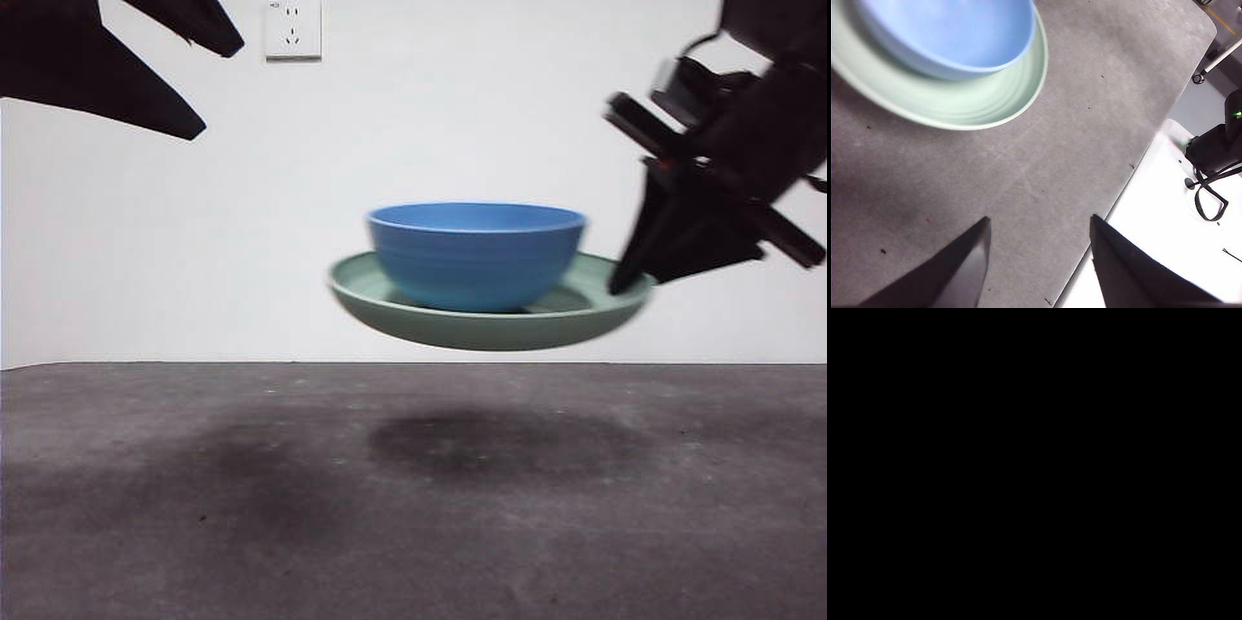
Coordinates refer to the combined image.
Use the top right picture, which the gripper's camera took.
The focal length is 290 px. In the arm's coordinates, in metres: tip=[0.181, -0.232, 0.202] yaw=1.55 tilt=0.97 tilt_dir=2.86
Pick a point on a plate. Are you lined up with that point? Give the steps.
Plate: pixel (979, 103)
Spot straight below the gripper: (972, 287)
Gap right in the image: about -0.022 m, ignoring height (the point only appears right of the landing spot because of the viewpoint)
Gap up in the image: about 0.180 m
Image right, in the arm's axes = (cos(yaw), sin(yaw)) = (cos(1.55), sin(1.55)) = (0.021, 1.000)
Image up, in the arm's axes = (-sin(yaw), cos(yaw)) = (-1.000, 0.021)
Move = gap right * image right + gap up * image up = -0.022 * (0.021, 1.000) + 0.180 * (-1.000, 0.021) = (-0.180, -0.018) m
Target = tip + move = (0.181, -0.232) + (-0.180, -0.018) = (0.001, -0.250) m
Length of the move = sqrt((-0.180)^2 + (-0.018)^2) = 0.181 m
Lined up (within 0.02 m)? 0.181 >= 0.02, so no
